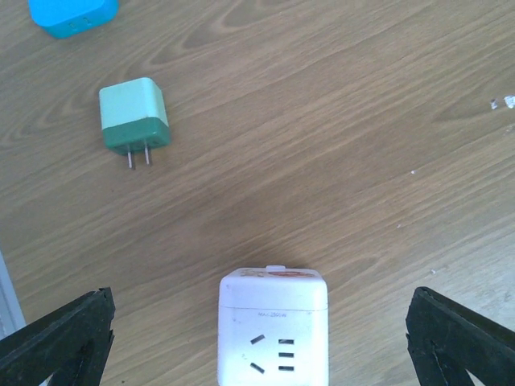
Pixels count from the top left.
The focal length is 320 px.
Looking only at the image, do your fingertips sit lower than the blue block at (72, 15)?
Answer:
yes
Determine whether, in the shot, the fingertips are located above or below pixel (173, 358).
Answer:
above
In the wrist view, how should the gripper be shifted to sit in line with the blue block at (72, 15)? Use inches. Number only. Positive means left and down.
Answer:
(+5.6, -3.7)
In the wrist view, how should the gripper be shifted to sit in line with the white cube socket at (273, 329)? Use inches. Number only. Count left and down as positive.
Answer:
(-0.3, +2.2)
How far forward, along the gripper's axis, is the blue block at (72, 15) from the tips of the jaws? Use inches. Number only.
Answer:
8.1
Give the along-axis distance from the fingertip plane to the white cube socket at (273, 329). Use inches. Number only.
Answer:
1.6
